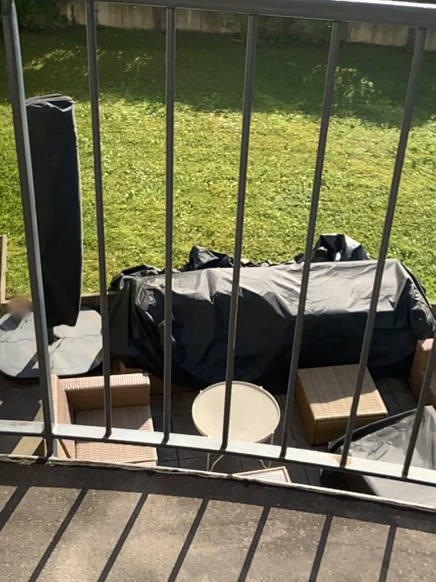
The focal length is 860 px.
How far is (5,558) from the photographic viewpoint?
5.44 feet

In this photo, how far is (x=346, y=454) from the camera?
1.87 m

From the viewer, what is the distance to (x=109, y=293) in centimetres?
164

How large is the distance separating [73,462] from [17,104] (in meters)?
0.79

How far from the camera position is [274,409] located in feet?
6.04

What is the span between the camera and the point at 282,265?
5.50 ft

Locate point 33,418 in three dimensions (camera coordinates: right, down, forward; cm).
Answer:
(-40, 27, 187)

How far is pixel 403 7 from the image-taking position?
1.26 meters

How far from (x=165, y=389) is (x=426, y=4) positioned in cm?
93

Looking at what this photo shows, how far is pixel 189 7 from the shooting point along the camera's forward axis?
1.32 metres

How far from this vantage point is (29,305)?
1.67m

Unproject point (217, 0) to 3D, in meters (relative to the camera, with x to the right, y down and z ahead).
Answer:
(0.00, -0.45, 1.31)

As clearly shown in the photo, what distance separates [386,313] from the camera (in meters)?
1.59

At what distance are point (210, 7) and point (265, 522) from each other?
1011mm

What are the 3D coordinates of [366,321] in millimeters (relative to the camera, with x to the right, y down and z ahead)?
(274, 56, 1591)

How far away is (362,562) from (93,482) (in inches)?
22.4
